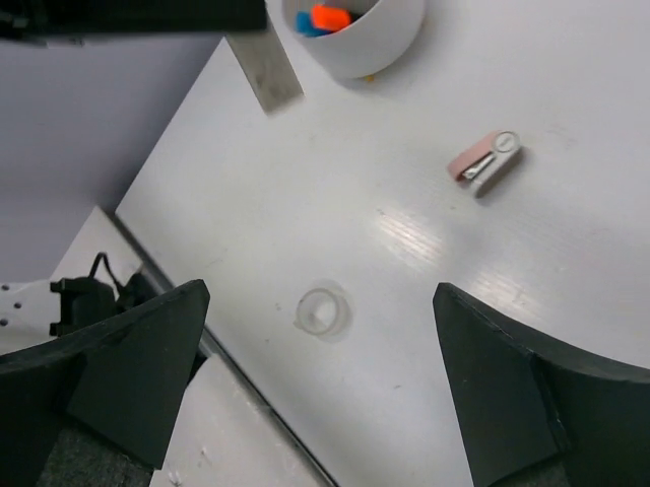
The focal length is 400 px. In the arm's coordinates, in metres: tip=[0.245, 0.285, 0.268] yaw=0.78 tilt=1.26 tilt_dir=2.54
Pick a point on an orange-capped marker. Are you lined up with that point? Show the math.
Orange-capped marker: pixel (332, 19)
Going straight down, the gripper lands at: (468, 344)
Gap right in the picture: about -0.072 m
Gap up in the picture: about 0.303 m
Picture right, in the arm's axes = (cos(yaw), sin(yaw)) = (cos(0.78), sin(0.78)) = (0.711, 0.703)
Picture up, in the arm's axes = (-sin(yaw), cos(yaw)) = (-0.703, 0.711)
Move = gap right * picture right + gap up * picture up = -0.072 * (0.711, 0.703) + 0.303 * (-0.703, 0.711) = (-0.264, 0.165) m
Goal = tip + move = (0.245, 0.285) + (-0.264, 0.165) = (-0.019, 0.450) m
Length of the move = sqrt((-0.264)^2 + 0.165^2) = 0.311 m
Lined up (within 0.02 m)? 0.311 >= 0.02, so no
